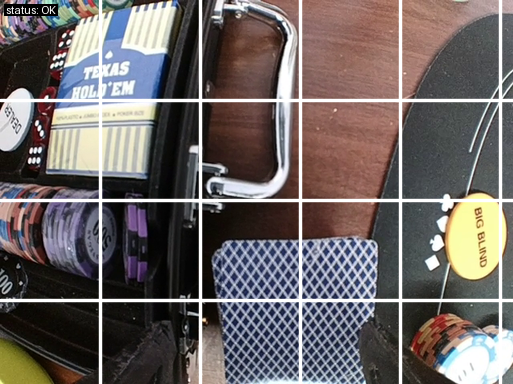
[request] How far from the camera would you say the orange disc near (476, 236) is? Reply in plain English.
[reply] I'd say 4.6 inches.
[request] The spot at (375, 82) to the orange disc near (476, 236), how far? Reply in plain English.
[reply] Straight line: 4.0 inches.
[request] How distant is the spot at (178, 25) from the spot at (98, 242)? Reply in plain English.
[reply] ~4.2 inches
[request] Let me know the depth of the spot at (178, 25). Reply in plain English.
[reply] Roughly 4.2 inches from the viewpoint.
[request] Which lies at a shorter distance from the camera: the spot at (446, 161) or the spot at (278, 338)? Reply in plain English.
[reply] I'd say the spot at (278, 338).
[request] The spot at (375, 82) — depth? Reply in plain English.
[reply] Depth: 5.1 inches.
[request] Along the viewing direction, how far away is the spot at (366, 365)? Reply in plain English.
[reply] It's 3.2 inches away.
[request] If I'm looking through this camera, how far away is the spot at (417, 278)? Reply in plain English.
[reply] Close to 4.8 inches.
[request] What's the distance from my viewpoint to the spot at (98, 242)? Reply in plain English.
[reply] It's 4.0 inches away.
